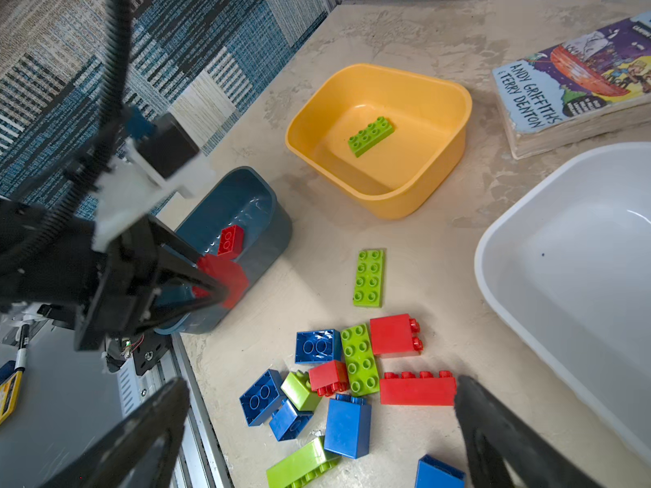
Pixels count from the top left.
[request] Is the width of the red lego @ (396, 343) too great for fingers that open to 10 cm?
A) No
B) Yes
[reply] A) No
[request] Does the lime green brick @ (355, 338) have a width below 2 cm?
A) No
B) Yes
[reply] A) No
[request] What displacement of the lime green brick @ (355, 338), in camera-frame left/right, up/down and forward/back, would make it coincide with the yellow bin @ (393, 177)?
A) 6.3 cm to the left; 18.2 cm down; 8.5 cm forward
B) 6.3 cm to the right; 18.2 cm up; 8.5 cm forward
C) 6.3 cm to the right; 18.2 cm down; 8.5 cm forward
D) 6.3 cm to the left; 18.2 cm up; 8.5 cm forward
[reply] B) 6.3 cm to the right; 18.2 cm up; 8.5 cm forward
